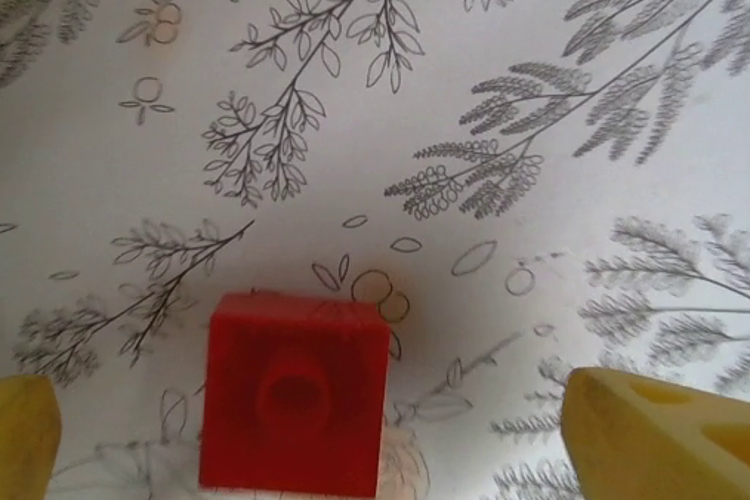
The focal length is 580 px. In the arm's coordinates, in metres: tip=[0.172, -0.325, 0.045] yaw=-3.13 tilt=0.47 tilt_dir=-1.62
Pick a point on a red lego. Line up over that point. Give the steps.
Red lego: at (298, 366)
Going straight down, the gripper lands at: (307, 379)
Gap right in the picture ≈ -0.002 m
Gap up in the picture ≈ 0.002 m
Picture right, in the arm's axes = (cos(yaw), sin(yaw)) = (cos(-3.13), sin(-3.13)) = (-1.000, -0.012)
Picture up, in the arm's axes = (-sin(yaw), cos(yaw)) = (0.012, -1.000)
Move = gap right × picture right + gap up × picture up = -0.002 × (-1.000, -0.012) + 0.002 × (0.012, -1.000) = (0.002, -0.002) m
New position = tip + move = (0.172, -0.325) + (0.002, -0.002) = (0.174, -0.327) m
Distance to move = √(0.002² + (-0.002)²) = 0.003 m
Lined up before the move (within 0.02 m)? 0.003 < 0.02, so yes
